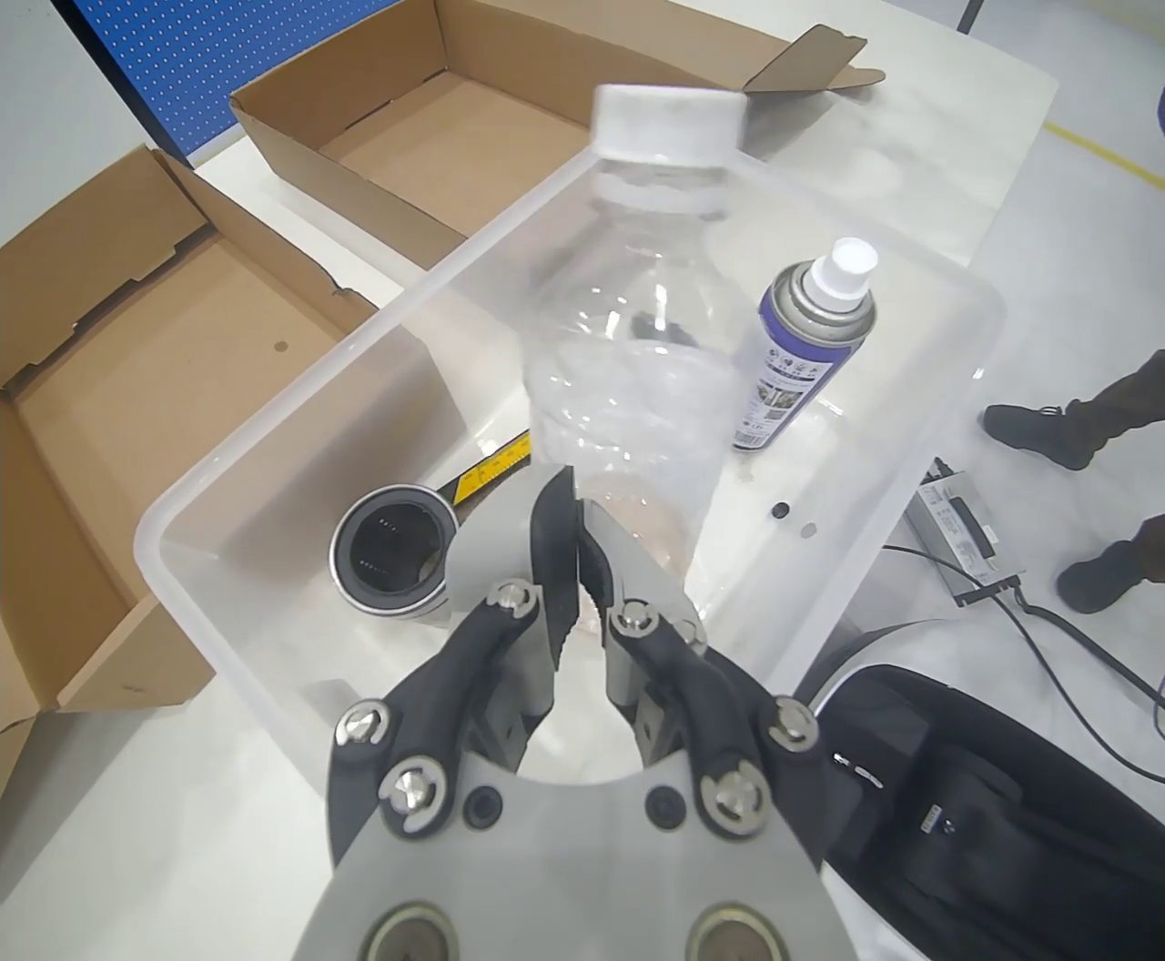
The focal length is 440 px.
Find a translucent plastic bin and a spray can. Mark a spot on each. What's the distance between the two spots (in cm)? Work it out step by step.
Translucent plastic bin: pixel (232, 549), depth ≈ 17.5 cm
Spray can: pixel (819, 315), depth ≈ 15.8 cm
Gap in the image plane ≈ 24.9 cm
Depth gap = 17.5 - 15.8 = 1.7 cm
Distance = √(gap in the image plane² + depth gap²) = √(24.9² + 1.7²) = 25.0 cm
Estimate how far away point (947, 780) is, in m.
0.578
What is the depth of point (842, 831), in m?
0.569
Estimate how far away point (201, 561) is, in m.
0.160
